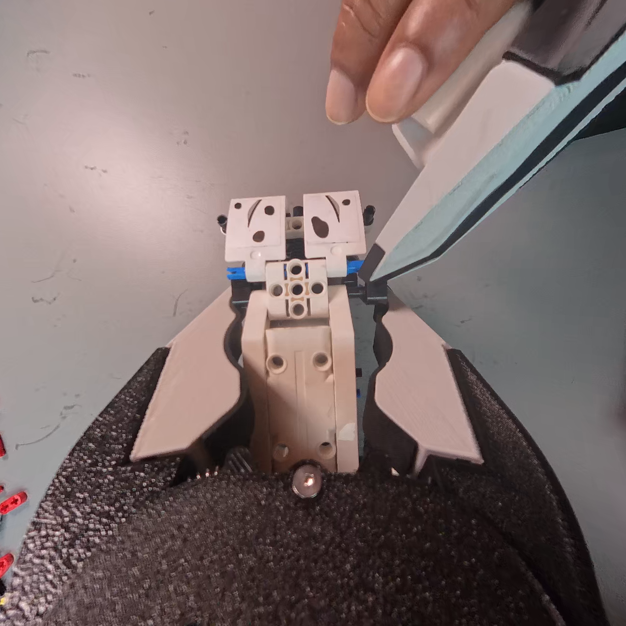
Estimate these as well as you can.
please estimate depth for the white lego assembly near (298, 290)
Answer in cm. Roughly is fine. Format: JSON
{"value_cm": 10}

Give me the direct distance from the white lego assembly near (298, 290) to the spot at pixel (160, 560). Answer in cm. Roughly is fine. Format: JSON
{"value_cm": 8}

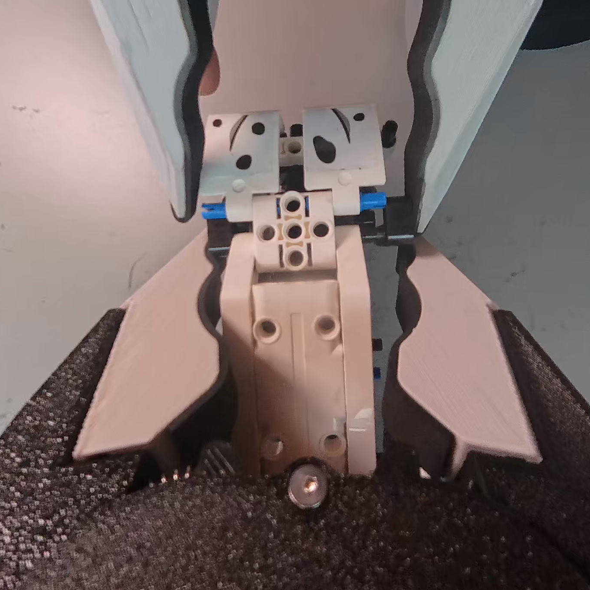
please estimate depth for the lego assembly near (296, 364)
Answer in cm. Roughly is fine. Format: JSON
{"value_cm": 10}

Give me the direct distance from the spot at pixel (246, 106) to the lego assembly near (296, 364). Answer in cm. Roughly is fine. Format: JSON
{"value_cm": 16}

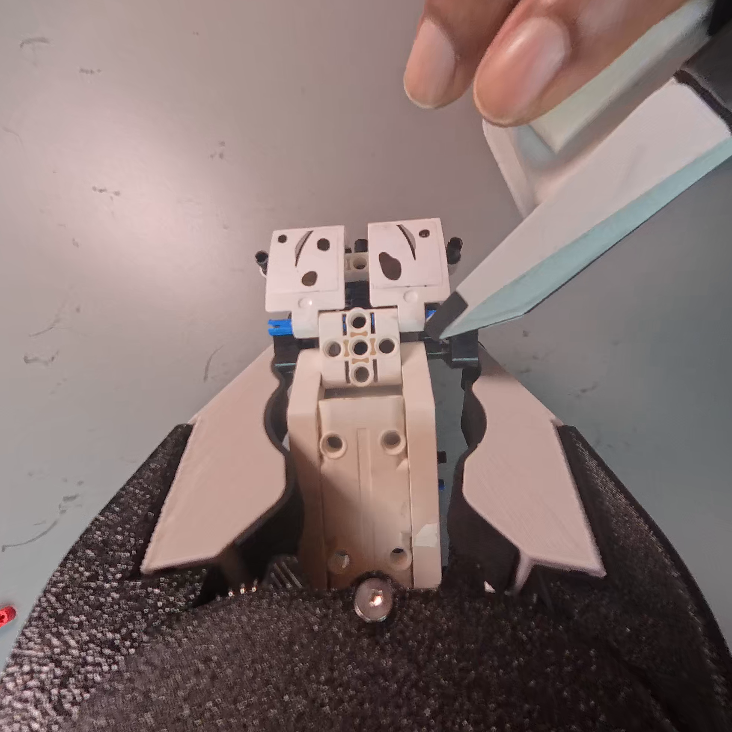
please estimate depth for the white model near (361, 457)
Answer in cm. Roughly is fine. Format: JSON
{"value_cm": 9}

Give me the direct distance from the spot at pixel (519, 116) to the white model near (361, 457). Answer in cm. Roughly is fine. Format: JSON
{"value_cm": 8}

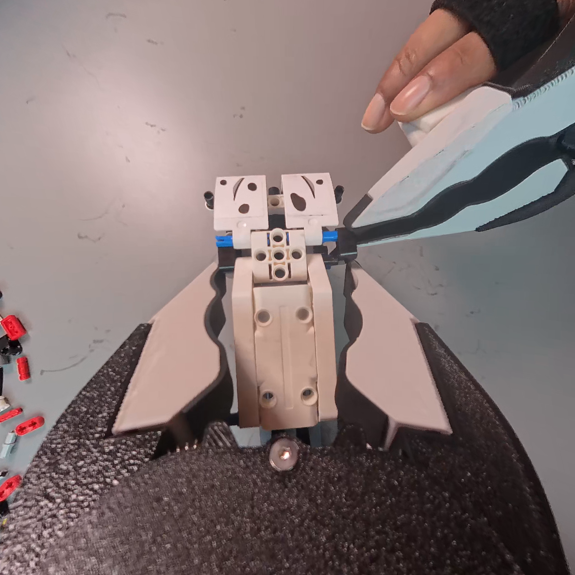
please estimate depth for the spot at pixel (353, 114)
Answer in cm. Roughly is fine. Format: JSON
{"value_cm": 21}

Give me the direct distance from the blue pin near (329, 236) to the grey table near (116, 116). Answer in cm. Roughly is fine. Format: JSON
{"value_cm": 21}

